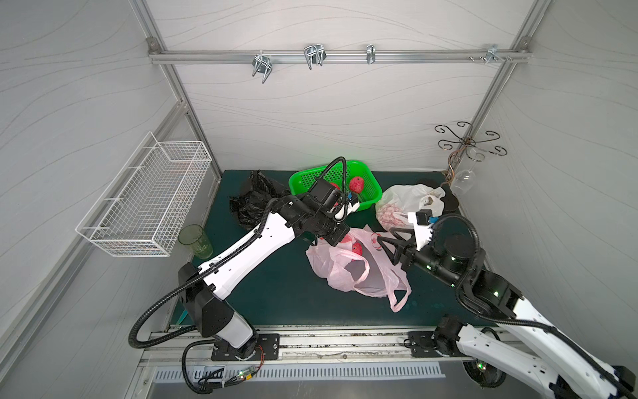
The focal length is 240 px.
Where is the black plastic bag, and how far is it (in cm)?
(259, 194), 97.6 cm
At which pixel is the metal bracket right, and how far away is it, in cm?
(491, 52), 78.3 cm
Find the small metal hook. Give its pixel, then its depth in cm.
(371, 55), 80.2 cm
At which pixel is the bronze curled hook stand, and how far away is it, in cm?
(475, 151), 83.1 cm
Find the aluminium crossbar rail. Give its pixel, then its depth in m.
(156, 56), 0.790 m
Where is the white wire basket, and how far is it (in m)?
(143, 207), 0.704 m
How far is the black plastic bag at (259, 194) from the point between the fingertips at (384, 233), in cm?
54.7
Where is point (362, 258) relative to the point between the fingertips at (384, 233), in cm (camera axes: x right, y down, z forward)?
-6.3, 6.3, -1.9
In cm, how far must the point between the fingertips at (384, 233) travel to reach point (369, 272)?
11.3
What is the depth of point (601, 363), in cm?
41.8
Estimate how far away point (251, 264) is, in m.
0.460
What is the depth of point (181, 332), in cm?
45.5
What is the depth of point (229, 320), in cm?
46.7
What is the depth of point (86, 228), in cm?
56.3
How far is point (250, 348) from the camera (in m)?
0.656
